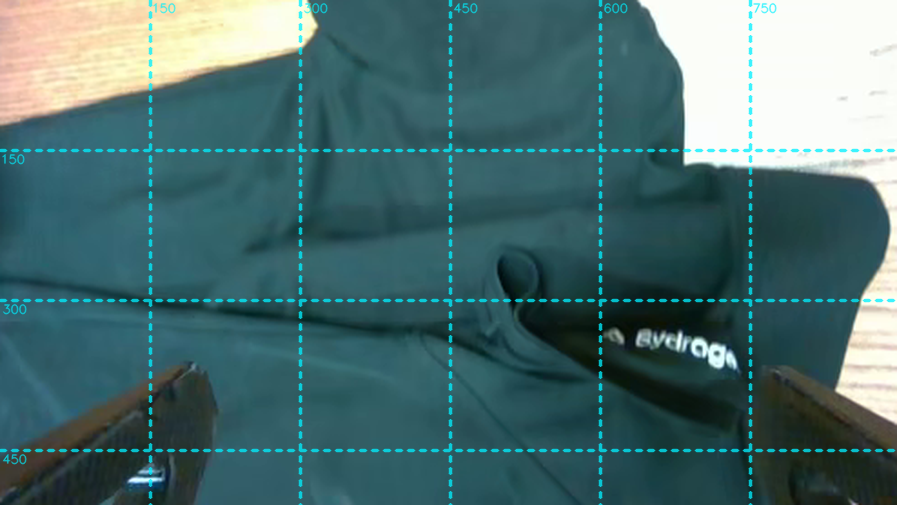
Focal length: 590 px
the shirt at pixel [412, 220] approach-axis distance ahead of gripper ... 22.4 cm
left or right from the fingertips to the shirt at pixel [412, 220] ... left
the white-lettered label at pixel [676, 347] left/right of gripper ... right
